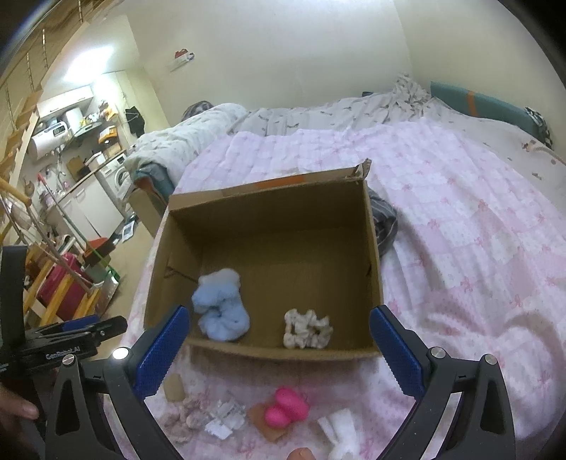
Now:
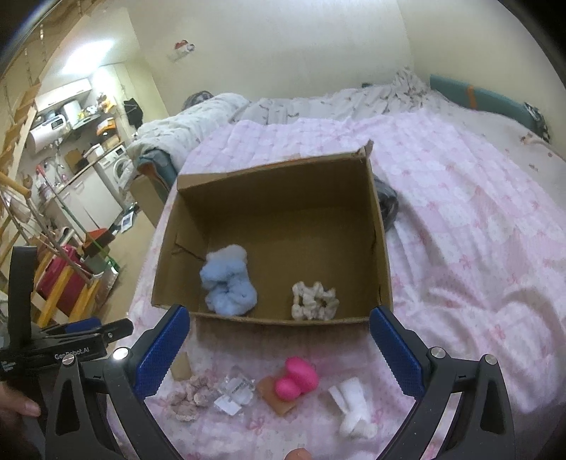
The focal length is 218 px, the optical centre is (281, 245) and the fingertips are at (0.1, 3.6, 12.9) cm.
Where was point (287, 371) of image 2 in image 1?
[277, 400]
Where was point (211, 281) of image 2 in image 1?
[203, 306]
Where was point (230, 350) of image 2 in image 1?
[223, 375]
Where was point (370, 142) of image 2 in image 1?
[367, 161]
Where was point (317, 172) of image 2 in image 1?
[312, 195]
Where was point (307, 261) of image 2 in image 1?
[300, 287]
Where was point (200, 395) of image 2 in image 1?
[192, 417]
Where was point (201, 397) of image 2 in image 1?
[193, 420]
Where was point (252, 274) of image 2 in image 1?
[245, 299]
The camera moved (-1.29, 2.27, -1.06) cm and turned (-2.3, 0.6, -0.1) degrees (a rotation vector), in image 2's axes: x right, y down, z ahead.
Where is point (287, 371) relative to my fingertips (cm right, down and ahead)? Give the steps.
Same point in image 1: (277, 400)
Lens distortion: too large to triangulate
Estimated depth ≈ 19.6 cm
Right of the camera ≈ 0.6 cm
Down from the camera ≈ 12.9 cm
From the fingertips = (right, down, depth) − fingertips = (0.6, 12.9, 19.6) − (0.1, 3.6, 12.9) = (0.5, 9.3, 6.7) cm
Would closing now pinch that exact spot? no
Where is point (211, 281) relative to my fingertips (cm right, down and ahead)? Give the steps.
Same point in image 1: (203, 306)
Lens distortion: too large to triangulate
Estimated depth ≈ 29.7 cm
Right of the camera ≈ -10.0 cm
Down from the camera ≈ 5.1 cm
From the fingertips = (right, down, depth) − fingertips = (-10.0, 5.1, 29.7) − (0.1, 3.6, 12.9) = (-10.1, 1.5, 16.8) cm
Would closing now pinch that exact spot? no
